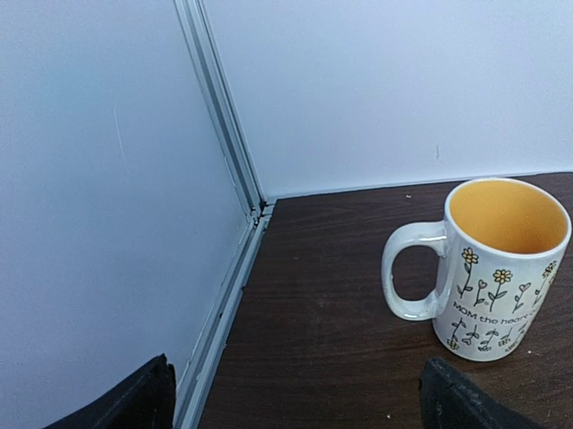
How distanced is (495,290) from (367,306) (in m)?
0.143

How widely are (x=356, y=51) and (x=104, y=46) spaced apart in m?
0.315

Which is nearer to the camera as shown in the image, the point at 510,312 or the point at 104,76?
the point at 510,312

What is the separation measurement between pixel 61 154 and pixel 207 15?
0.317 m

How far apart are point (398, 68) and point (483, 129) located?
0.533 ft

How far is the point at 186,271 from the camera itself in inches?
12.92

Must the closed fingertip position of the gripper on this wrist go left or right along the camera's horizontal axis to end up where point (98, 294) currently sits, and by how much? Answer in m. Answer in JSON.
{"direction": "left", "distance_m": 0.158}

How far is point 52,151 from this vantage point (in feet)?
0.558

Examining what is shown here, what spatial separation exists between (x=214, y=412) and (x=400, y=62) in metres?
0.465

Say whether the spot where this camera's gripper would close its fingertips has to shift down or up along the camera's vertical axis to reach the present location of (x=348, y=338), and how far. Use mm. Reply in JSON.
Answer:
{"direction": "down", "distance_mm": 49}

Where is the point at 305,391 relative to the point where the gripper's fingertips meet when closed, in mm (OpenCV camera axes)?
(8, 82, 123)

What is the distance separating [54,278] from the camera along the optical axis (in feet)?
0.539

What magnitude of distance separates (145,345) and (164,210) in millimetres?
142

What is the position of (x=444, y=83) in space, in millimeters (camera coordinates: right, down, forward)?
(215, -201, 364)

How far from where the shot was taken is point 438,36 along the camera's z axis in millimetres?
329

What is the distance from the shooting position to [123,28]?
0.235 m

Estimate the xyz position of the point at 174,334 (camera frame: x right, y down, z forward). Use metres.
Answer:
(-0.126, 0.116, 0.283)

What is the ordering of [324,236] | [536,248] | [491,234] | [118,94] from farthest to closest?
[324,236]
[118,94]
[491,234]
[536,248]

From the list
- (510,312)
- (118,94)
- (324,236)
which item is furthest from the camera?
(324,236)

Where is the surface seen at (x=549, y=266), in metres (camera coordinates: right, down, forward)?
(0.144, 0.024, 0.127)

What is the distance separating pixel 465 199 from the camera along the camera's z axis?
7.58 inches

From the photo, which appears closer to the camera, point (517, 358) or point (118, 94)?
point (517, 358)

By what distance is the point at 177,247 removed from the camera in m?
0.318

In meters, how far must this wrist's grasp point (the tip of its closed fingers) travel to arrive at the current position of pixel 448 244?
0.126

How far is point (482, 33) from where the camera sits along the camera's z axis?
0.309 metres

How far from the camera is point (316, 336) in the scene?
0.260 m
